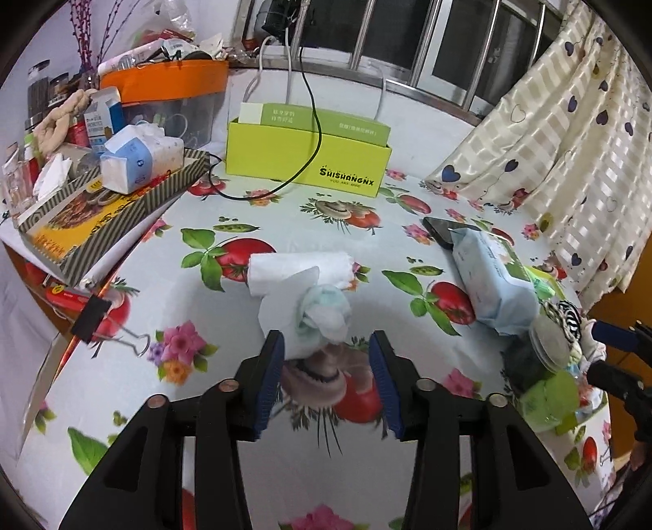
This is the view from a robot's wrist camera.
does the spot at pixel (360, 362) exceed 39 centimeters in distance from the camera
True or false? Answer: false
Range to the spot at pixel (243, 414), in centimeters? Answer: Close to 7 centimeters.
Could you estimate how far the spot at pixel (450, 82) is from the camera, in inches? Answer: I'd estimate 17 inches.
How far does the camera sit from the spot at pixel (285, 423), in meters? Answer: Maybe 0.15 meters.
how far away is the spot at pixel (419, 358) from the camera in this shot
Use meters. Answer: Around 0.21 meters.
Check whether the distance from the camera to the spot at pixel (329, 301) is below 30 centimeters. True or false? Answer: true
